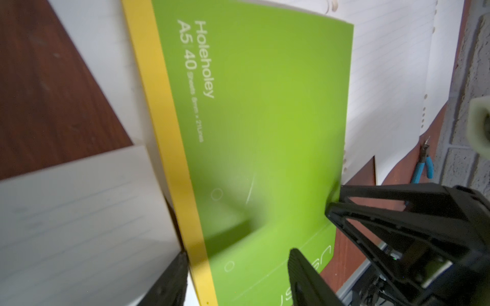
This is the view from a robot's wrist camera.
> In a left-right flipped copy of this image, is the gripper to the left or right of the page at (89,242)?
left
> Sharing only one half of the picture, left or right, which half would mostly leave out the page?
right
